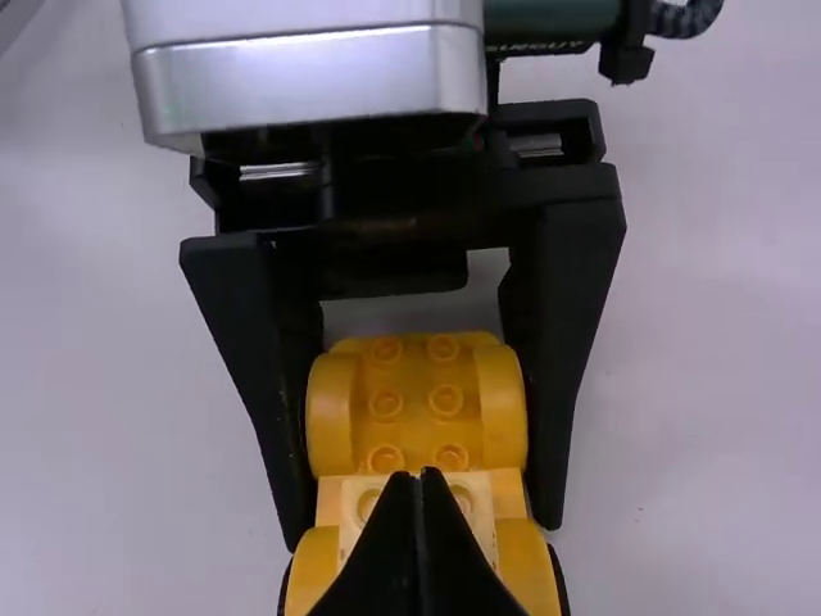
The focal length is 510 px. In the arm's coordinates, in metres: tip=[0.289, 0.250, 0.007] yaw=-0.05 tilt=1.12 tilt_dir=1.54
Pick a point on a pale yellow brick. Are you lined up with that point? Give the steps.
Pale yellow brick: at (504, 488)
Spot straight below the gripper: (425, 557)
Offset right in the image ≈ 0.020 m
Offset up in the image ≈ 0.009 m
Image right, in the arm's axes = (cos(yaw), sin(yaw)) = (cos(-0.05), sin(-0.05)) = (0.999, -0.050)
Image up, in the arm's axes = (-sin(yaw), cos(yaw)) = (0.050, 0.999)
Move = offset right × image right + offset up × image up = 0.020 × (0.999, -0.050) + 0.009 × (0.050, 0.999) = (0.020, 0.008) m
New position = tip + move = (0.289, 0.250) + (0.020, 0.008) = (0.309, 0.258) m
Distance to move = √(0.020² + 0.008²) = 0.022 m
Lined up (within 0.02 m)? 0.022 ≥ 0.02, so no
